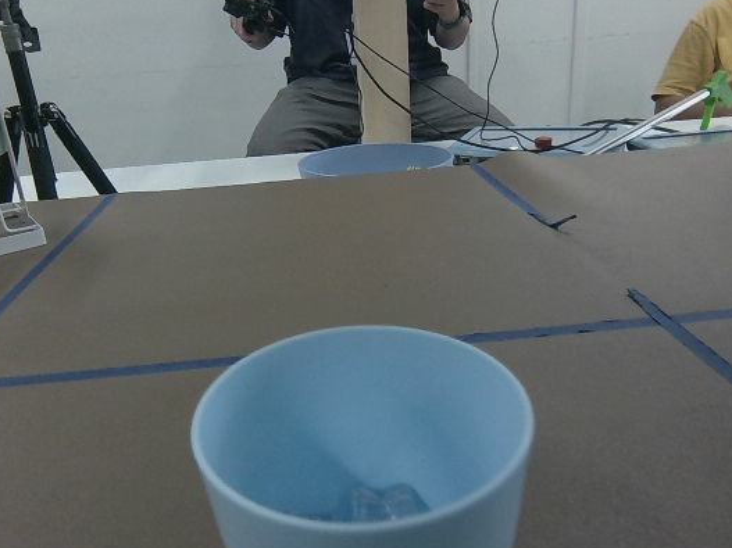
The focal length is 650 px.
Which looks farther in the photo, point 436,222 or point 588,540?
point 436,222

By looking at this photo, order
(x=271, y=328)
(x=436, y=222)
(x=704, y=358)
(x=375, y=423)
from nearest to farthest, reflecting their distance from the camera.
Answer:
(x=375, y=423)
(x=704, y=358)
(x=271, y=328)
(x=436, y=222)

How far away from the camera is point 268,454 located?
175 mm

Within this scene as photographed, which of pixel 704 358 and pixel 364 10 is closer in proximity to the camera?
pixel 704 358

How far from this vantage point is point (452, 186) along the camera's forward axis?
652mm

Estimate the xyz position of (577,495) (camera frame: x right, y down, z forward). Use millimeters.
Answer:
(77, 81, 238)

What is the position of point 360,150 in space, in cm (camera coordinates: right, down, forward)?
(-0.8, -17.2, 90.4)

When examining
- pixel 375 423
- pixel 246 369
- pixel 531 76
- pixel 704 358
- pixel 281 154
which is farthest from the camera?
pixel 531 76

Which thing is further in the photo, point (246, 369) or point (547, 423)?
point (547, 423)

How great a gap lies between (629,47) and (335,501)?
9.349 ft

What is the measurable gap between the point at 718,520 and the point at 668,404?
0.072m

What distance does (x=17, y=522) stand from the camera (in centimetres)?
23.6

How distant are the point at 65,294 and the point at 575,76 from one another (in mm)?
2587

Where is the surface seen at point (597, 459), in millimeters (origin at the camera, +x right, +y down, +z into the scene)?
(91, 73, 257)

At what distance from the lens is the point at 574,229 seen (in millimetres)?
513

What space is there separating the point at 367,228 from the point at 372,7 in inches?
32.18

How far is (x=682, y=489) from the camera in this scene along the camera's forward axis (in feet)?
0.785

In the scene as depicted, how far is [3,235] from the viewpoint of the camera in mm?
560

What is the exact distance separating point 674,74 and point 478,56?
90.1 centimetres

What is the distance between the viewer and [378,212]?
0.581 m

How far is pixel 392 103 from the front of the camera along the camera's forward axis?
127.9 cm

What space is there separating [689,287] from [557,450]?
193 mm

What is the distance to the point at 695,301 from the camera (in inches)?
15.06
